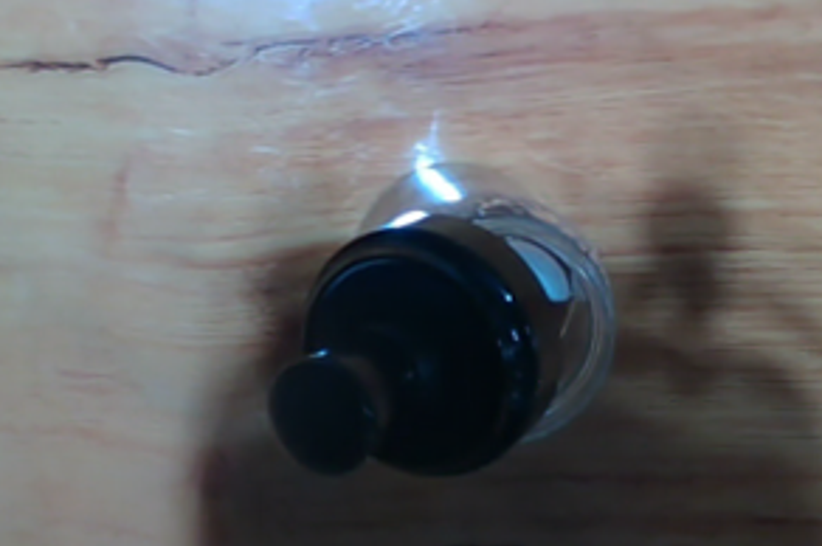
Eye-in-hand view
the small round glossy black lid, width
(Unit: inches)
In reality, the small round glossy black lid is 2.4 in wide.

Need depth of the small round glossy black lid from the camera. (Unit: inches)
Judging by eye, the small round glossy black lid is 11.5 in from the camera.

